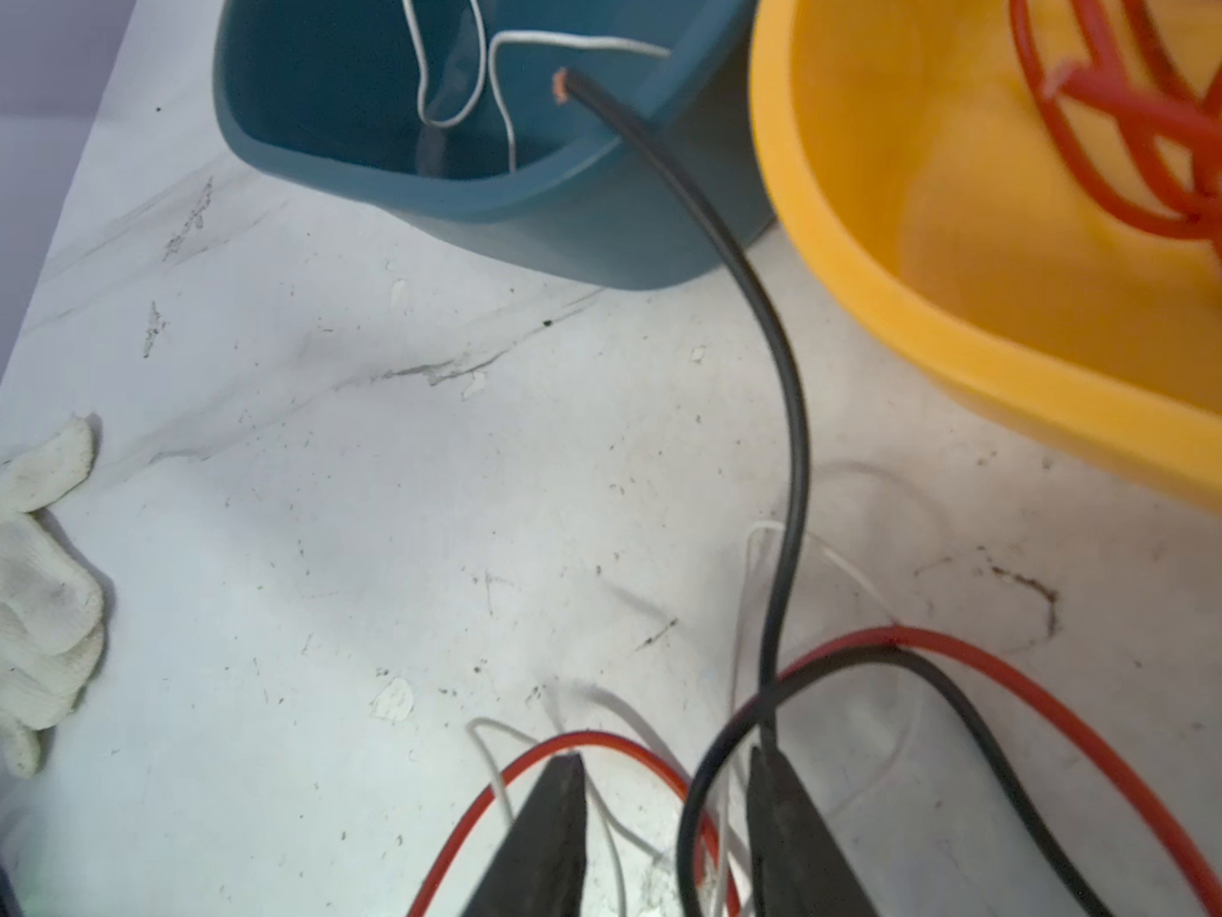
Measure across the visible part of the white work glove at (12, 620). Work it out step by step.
Actual span ~ 15.5 cm
Edge pixels: (3, 468), (22, 777)
Span in pixels = sqrt((22 - 3)**2 + (777 - 468)**2) = 310 px
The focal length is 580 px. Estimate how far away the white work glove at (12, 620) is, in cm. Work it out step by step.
Distance = focal length * actual span / span in pixels = 580 * 15.5 / 310 = 29.0 cm
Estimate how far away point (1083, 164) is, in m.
0.114
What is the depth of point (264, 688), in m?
0.205
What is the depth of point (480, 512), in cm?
17.5
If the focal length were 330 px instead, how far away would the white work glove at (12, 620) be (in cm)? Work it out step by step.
Distance = focal length * actual span / span in pixels = 330 * 15.5 / 310 = 16.5 cm
